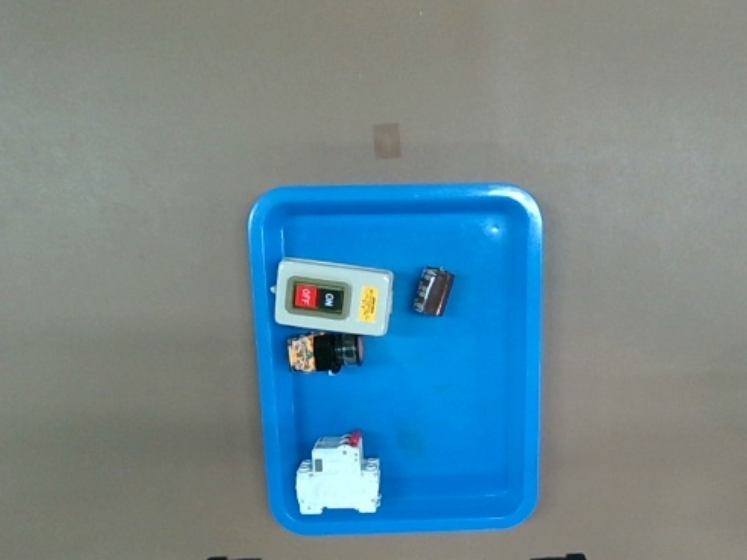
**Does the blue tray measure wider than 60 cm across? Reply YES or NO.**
NO

